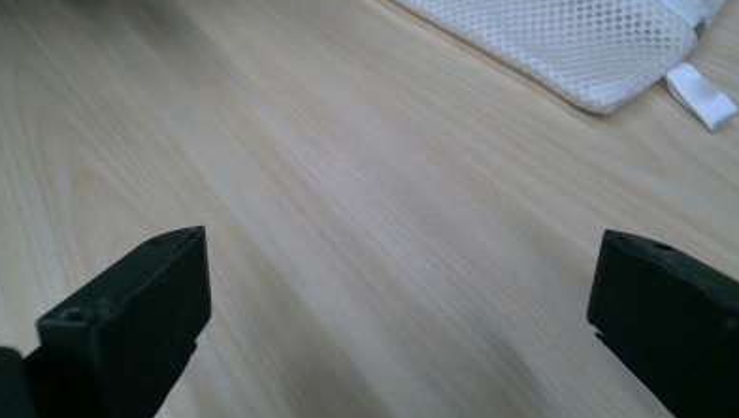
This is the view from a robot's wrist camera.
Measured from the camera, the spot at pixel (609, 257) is 0.082 metres away.
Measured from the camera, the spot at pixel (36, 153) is 0.162 metres away.
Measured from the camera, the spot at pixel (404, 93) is 0.177 metres away.
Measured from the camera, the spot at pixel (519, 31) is 0.193 metres away.
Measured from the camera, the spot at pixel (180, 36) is 0.201 metres away.
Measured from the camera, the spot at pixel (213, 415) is 0.111 metres away.
